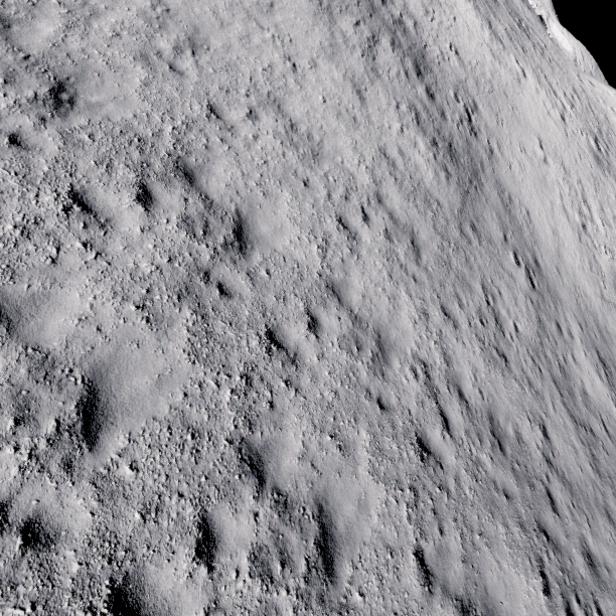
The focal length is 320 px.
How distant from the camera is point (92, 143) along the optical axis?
5.92 m

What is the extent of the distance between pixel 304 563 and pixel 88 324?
489 cm

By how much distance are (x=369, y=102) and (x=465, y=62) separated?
455 inches

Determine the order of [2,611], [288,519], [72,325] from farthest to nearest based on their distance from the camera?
[288,519] > [72,325] > [2,611]

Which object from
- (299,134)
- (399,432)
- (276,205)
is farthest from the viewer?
(299,134)

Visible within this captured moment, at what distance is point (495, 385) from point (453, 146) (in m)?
10.4

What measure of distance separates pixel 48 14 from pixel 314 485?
10.5 m

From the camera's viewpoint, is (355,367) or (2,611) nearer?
(2,611)

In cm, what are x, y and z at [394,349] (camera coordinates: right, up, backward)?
(210, -102, -793)

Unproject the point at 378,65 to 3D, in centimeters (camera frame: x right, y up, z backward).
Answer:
(285, 976, -1301)

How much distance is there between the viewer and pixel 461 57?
18.4 meters

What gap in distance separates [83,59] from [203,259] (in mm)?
4869

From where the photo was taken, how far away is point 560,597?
740 cm

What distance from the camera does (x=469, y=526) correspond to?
690 centimetres

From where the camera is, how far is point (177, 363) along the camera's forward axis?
5.16 meters

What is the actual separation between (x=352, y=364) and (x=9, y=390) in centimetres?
563

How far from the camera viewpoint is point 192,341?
5427 mm

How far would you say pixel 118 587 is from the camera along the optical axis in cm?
382

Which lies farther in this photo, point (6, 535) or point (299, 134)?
point (299, 134)

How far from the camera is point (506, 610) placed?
6511 millimetres

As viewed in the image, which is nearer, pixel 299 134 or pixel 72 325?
pixel 72 325

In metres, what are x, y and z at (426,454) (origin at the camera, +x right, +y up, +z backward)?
(2.58, -3.21, -7.10)

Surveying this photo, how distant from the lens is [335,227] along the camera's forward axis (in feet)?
27.9
